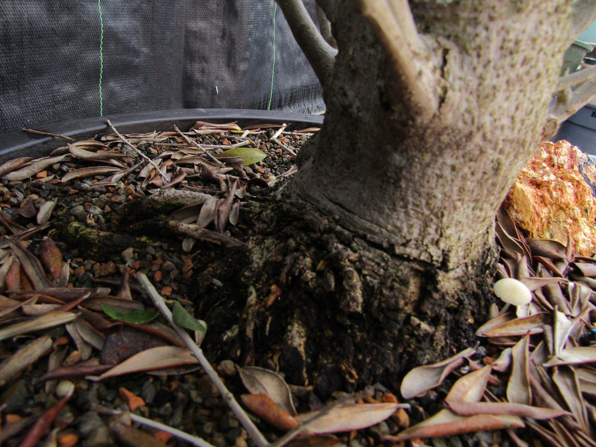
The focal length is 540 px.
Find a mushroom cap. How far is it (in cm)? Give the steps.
Position in the image: (512, 291)
Opposite edges: (494, 284), (531, 299)
Size in the image = √((531 - 494)² + (299 - 284)²) = 40 px
Physical size ≈ 2.2 cm
Distance from the camera = focal length · physical size / size in the image = 540 · 2.2 / 40 = 29.7 cm
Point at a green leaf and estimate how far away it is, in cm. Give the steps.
Position in the image: (129, 314)
Opposite edges: (101, 310), (154, 318)
Size in the image = √((154 - 101)² + (318 - 310)²) = 54 px
Physical size ≈ 2.7 cm
Distance from the camera = focal length · physical size / size in the image = 540 · 2.7 / 54 = 27.0 cm
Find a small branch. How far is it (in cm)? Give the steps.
Position in the image: (204, 234)
Opposite edges: (166, 223), (244, 246)
Size in the image = √((244 - 166)² + (246 - 223)²) = 81 px
Physical size ≈ 4.8 cm
Distance from the camera = focal length · physical size / size in the image = 540 · 4.8 / 81 = 32.0 cm
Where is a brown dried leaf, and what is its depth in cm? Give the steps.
Position in the image: (456, 425)
Opposite edges: (383, 437), (520, 419)
Size in the image = √((520 - 383)² + (437 - 419)²) = 138 px
Physical size ≈ 6.2 cm
Distance from the camera = focal length · physical size / size in the image = 540 · 6.2 / 138 = 24.3 cm
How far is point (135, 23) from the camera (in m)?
0.538
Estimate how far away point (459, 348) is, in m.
0.281
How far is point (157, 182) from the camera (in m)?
0.391
